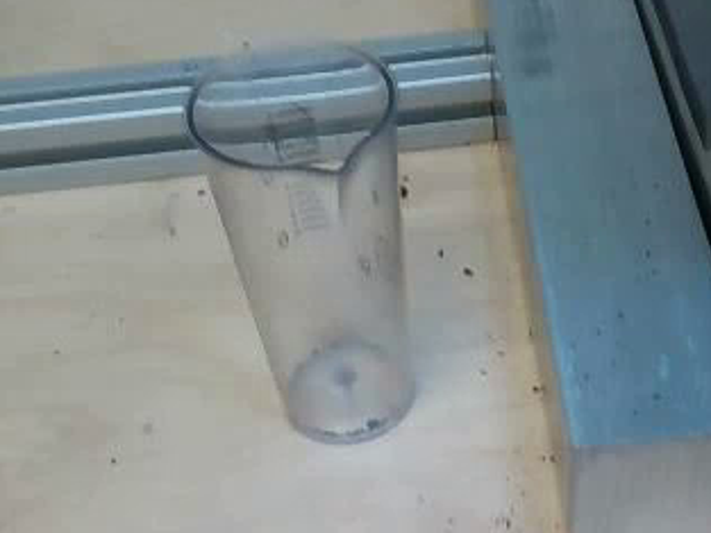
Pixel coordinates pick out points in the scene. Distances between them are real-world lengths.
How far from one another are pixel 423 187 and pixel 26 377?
14.5 cm

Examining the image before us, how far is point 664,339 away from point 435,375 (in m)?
0.084

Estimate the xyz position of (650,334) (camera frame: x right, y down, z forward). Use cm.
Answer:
(7.8, 1.8, 35.8)

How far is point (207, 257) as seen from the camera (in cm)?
46.4

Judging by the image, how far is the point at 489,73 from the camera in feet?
1.572

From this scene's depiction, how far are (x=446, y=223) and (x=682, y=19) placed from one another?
0.331 ft

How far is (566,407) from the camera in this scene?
0.344m

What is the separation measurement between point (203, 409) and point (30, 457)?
51 mm

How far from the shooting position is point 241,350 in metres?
0.433

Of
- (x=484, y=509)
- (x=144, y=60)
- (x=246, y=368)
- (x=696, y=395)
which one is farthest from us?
(x=144, y=60)

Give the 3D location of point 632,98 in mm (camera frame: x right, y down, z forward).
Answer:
(86, -53, 429)

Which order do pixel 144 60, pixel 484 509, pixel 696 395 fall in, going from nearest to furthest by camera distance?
pixel 696 395 < pixel 484 509 < pixel 144 60

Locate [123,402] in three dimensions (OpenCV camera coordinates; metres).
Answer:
(-0.070, 0.041, 0.423)

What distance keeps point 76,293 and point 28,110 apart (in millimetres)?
76

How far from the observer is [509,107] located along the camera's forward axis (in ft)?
1.414

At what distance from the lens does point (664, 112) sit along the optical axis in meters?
0.424

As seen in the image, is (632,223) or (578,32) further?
(578,32)

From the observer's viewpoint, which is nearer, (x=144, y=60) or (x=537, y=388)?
(x=537, y=388)

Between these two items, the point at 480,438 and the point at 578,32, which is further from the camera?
the point at 578,32

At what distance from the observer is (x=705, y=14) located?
1.320ft

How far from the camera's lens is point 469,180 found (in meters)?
0.479

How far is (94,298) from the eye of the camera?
45.6cm

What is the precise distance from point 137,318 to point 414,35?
17.0cm
